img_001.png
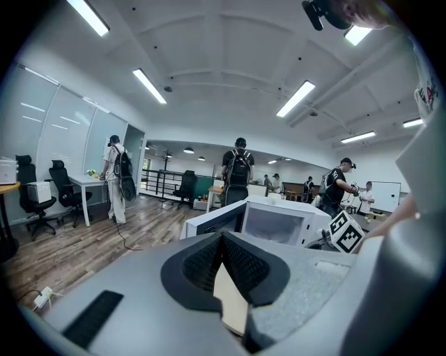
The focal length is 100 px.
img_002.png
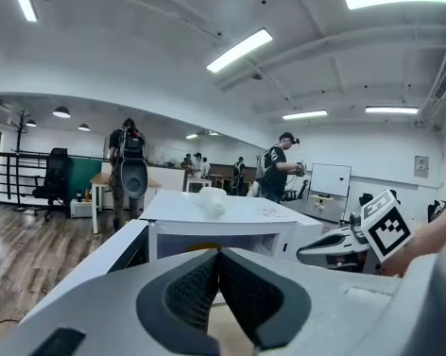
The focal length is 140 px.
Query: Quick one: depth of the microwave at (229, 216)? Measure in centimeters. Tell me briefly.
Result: About 32cm.
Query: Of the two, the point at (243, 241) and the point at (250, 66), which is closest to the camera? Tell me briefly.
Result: The point at (243, 241), it seems.
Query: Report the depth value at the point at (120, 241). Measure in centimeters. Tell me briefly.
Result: It's 16cm away.
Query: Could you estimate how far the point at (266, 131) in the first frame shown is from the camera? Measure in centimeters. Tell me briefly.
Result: 345cm or so.
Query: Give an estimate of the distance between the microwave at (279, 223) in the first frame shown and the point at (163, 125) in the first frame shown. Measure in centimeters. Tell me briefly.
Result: Estimated: 448cm.
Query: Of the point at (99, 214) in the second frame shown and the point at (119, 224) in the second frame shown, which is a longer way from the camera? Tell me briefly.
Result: The point at (99, 214) in the second frame shown is farther.
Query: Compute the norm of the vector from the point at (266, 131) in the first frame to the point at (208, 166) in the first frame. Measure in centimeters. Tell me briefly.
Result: 330cm or so.
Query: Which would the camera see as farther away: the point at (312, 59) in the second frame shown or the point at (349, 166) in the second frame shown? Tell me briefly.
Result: The point at (349, 166) in the second frame shown is deeper.
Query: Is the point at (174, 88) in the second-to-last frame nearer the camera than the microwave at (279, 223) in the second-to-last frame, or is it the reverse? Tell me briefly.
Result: The microwave at (279, 223) in the second-to-last frame is nearer the lens.
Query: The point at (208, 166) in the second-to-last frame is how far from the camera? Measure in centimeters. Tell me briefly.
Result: Somewhere near 549cm.
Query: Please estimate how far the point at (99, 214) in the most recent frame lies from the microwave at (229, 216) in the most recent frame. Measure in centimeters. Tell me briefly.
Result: roughly 301cm
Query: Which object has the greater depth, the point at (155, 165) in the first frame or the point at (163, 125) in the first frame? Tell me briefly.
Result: The point at (155, 165) in the first frame is further.
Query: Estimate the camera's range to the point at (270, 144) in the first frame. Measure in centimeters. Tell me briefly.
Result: Somewhere near 346cm.
